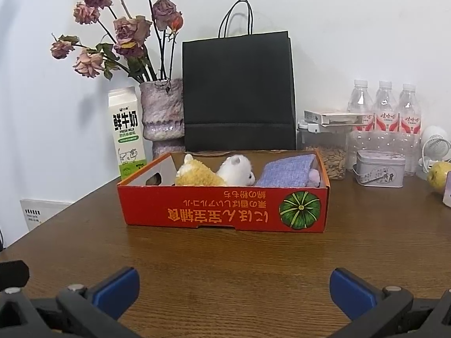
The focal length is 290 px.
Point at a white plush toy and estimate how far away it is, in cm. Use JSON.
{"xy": [238, 169], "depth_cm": 47.9}
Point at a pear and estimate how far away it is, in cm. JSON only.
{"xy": [439, 171], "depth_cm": 49.2}
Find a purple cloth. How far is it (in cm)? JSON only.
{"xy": [285, 171], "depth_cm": 47.0}
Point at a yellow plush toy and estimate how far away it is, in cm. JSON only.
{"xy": [193, 173], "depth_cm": 43.5}
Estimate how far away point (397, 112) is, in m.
0.597
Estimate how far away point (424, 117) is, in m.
0.604
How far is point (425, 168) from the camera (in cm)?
60.5
